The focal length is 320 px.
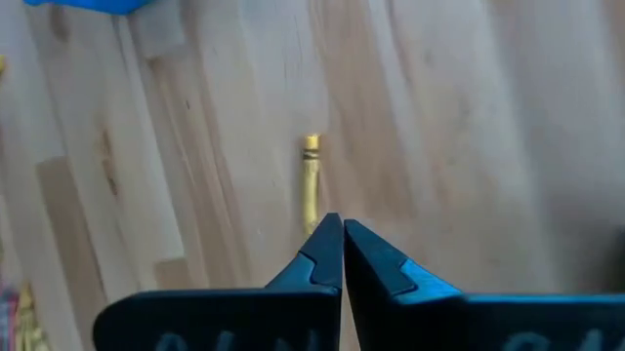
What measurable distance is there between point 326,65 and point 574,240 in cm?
16.3

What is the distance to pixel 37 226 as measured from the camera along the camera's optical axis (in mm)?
277

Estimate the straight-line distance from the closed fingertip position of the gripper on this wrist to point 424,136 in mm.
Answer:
94

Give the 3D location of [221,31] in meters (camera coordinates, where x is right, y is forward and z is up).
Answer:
(-0.064, 0.209, 0.096)

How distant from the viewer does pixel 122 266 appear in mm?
251

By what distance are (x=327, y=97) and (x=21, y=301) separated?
33.6 cm

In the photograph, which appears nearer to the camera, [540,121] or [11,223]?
[540,121]

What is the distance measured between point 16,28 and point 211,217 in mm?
238

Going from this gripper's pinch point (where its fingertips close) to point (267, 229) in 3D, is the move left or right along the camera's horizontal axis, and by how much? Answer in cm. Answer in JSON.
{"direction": "left", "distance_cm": 4.4}

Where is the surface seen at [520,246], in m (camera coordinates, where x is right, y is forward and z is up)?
(0.108, 0.168, -0.038)

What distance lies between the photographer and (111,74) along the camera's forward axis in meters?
0.24

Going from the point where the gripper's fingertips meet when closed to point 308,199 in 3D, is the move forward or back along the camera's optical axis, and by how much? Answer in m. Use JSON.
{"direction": "forward", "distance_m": 0.090}

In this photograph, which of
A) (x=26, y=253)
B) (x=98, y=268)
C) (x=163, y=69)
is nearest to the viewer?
(x=163, y=69)

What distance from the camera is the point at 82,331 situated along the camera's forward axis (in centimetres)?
27.1

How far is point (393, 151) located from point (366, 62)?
0.176 ft

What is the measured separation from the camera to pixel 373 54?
182mm

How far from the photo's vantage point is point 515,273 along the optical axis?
170 mm

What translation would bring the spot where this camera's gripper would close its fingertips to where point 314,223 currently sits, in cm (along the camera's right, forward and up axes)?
(-1.2, 9.1, -1.1)

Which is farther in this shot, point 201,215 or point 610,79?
point 201,215

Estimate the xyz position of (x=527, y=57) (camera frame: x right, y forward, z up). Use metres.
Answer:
(0.107, 0.160, 0.061)

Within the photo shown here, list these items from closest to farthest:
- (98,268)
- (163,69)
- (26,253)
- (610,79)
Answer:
(610,79) < (163,69) < (98,268) < (26,253)

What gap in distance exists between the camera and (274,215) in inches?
8.21

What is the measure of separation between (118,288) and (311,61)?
233 mm

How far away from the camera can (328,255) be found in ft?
0.25

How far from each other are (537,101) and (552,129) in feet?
0.05

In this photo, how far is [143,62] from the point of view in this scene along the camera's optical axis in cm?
22.9

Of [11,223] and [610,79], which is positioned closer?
[610,79]
